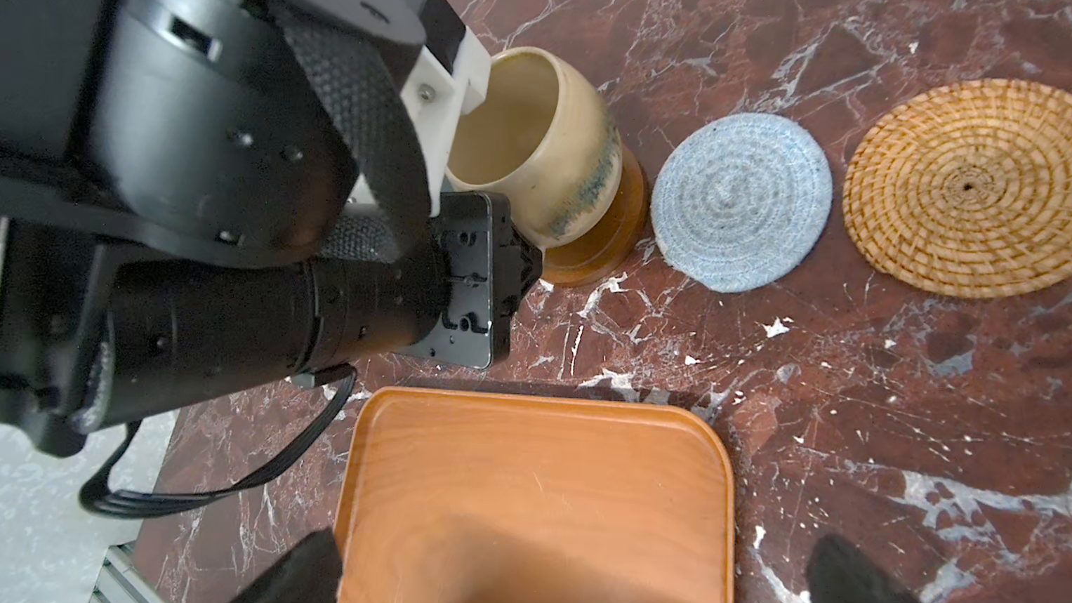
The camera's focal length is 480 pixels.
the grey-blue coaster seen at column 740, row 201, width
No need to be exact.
Around 107 mm.

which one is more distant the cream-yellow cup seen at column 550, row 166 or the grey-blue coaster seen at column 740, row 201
The grey-blue coaster.

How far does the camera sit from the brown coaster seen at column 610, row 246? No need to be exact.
Around 317 mm.

